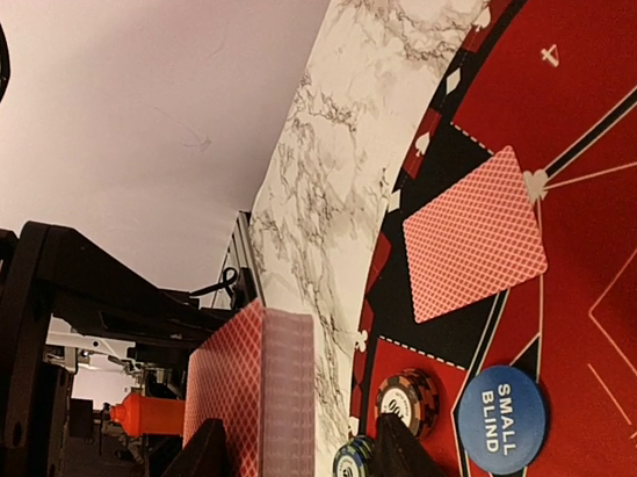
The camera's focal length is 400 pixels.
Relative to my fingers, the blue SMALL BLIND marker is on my right.
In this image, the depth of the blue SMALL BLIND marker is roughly 14.2 centimetres.
